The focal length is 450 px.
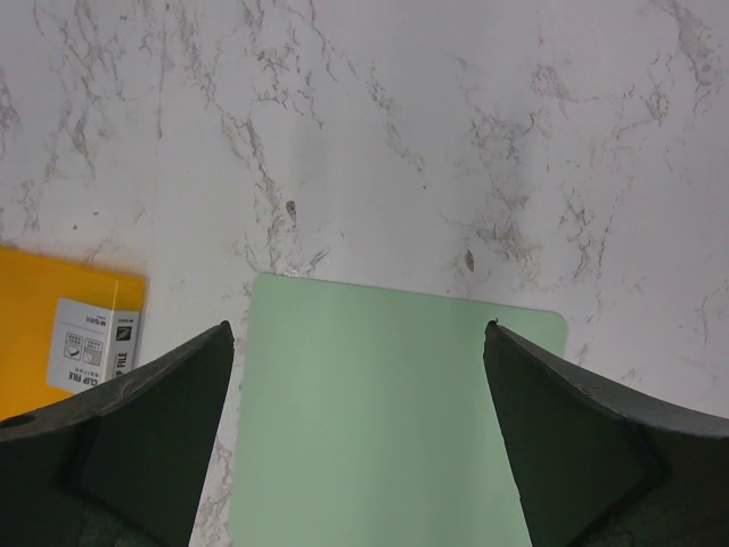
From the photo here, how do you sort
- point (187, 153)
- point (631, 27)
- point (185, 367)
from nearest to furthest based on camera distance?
point (185, 367) → point (631, 27) → point (187, 153)

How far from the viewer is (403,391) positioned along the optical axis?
1.004 ft

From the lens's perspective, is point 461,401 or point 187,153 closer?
point 461,401

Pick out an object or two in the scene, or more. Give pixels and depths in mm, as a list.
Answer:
- orange mat [34, 331]: 364 mm
- green mat [376, 433]: 311 mm

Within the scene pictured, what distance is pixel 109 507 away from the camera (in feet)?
0.26

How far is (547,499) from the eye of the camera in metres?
0.10

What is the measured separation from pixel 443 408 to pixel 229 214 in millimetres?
205

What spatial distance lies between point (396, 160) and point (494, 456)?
20.9cm

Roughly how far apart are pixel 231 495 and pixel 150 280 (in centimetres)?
17.5

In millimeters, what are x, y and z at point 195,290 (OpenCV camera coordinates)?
(-126, 12, 336)

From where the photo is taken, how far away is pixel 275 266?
322 mm

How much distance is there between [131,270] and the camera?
346mm

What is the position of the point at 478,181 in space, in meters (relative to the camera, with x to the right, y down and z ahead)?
(0.076, -0.061, 0.290)

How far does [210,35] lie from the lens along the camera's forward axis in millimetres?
324

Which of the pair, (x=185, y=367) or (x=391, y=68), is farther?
(x=391, y=68)

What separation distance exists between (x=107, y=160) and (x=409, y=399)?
11.58 inches

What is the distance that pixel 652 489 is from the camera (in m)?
0.06

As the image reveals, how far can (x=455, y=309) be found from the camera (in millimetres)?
297
